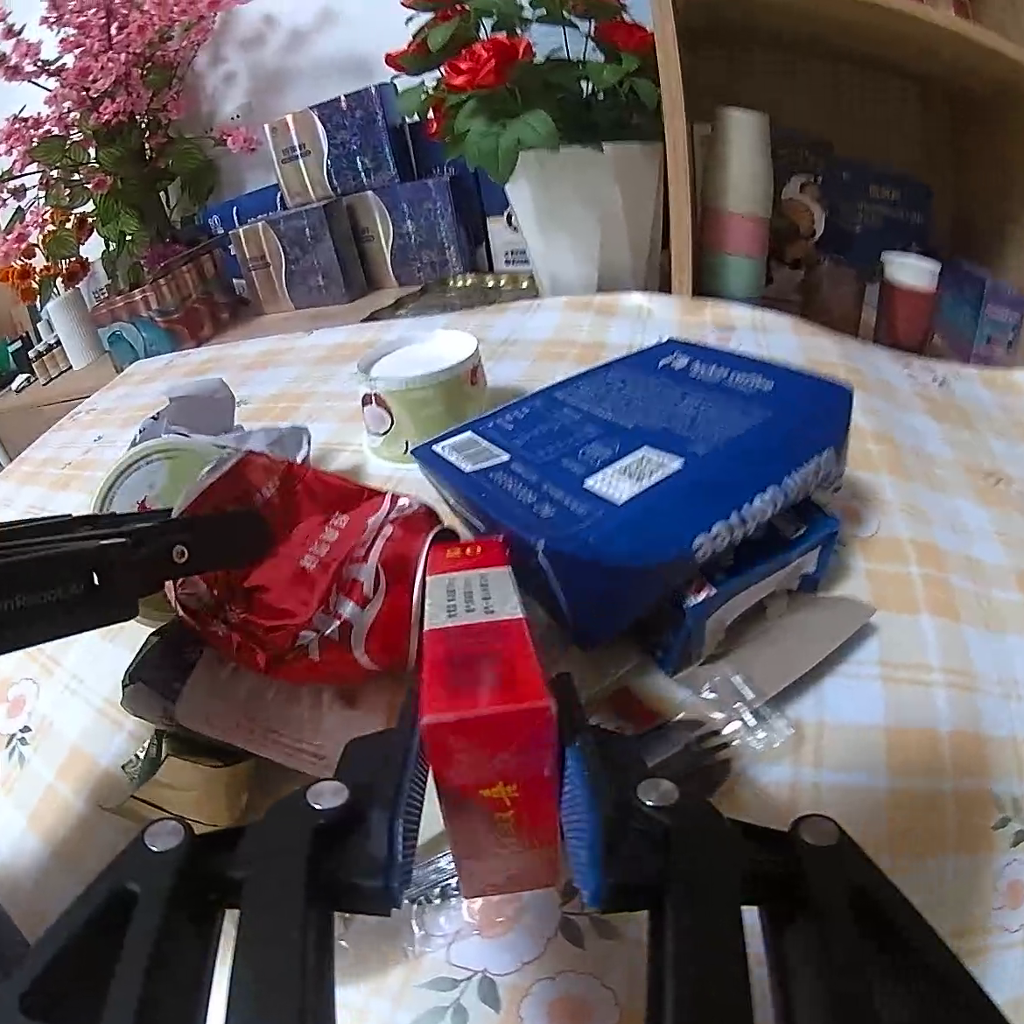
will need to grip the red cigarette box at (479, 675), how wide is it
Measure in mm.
Roughly 24 millimetres.

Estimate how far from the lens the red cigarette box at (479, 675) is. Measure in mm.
Roughly 100 millimetres.

